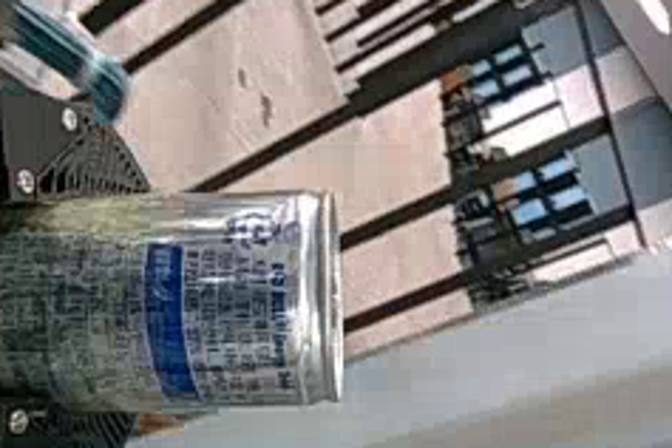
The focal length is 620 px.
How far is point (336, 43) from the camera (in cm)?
274.8
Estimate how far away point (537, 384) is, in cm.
22.1
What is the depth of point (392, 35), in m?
2.65
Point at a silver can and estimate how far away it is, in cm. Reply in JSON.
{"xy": [129, 304], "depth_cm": 13.6}
